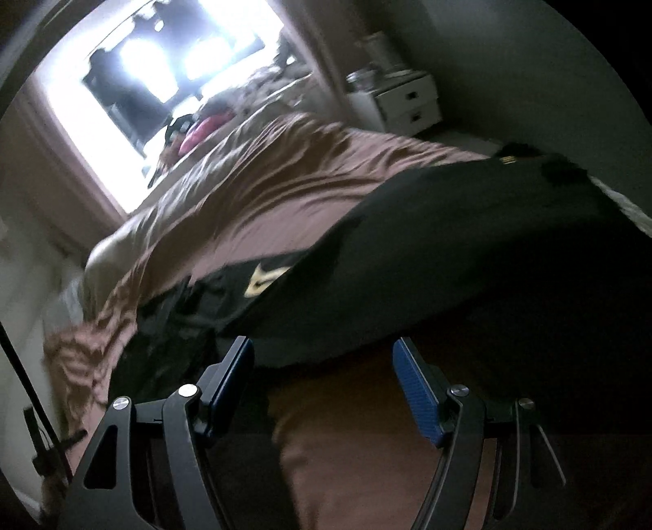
Depth reading at the spot at pixel 281,81 in millimeters? No need to be exact.

1373 mm.

What is the depth value of the spot at pixel 360,87 in millimeters? No need to be exact.

1116 mm.

hey which is further back, the spot at pixel 302,94 or the spot at pixel 322,469

The spot at pixel 302,94.

What depth does the camera see the spot at pixel 341,65 at in millimeters? No need to be exact.

1127 mm.

Camera distance of the spot at pixel 302,448 in millimeters? No need to be exact.

218 mm.

